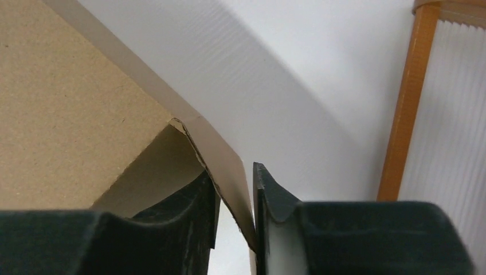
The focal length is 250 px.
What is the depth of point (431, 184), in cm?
29.7
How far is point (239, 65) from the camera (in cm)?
26.0
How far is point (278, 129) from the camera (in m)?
0.273
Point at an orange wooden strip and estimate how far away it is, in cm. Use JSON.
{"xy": [427, 14], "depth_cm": 25.4}
